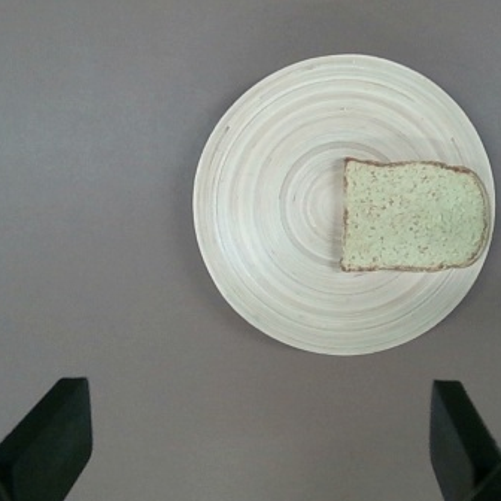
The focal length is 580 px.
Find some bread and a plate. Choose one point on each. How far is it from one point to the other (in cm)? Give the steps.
Bread: at (416, 215), depth ~ 57.7 cm
Plate: at (267, 190), depth ~ 60.2 cm
Offset in the image plane ~ 15.2 cm
Depth offset = 60.2 - 57.7 = 2.5 cm
Straight-line distance = sqrt(offset in the image plane**2 + depth offset**2) = sqrt(15.2**2 + 2.5**2) = 15.4 cm
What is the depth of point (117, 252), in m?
0.620
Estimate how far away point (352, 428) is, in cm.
63.0
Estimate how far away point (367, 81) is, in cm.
57.9
